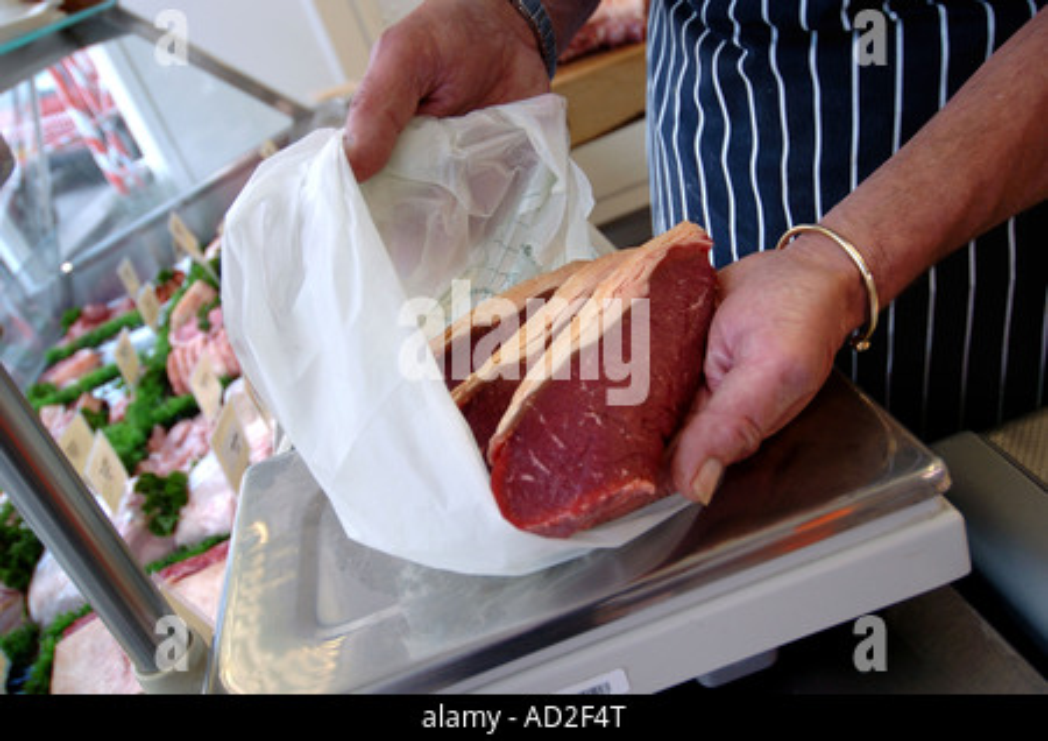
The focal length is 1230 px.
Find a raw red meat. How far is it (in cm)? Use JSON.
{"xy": [576, 390], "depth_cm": 61.0}
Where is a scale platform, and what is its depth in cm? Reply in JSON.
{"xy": [592, 607], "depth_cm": 56.9}
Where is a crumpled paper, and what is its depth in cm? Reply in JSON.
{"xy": [380, 306], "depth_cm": 61.6}
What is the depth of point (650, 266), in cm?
64.8
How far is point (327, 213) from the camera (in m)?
0.640
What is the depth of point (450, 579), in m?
0.616
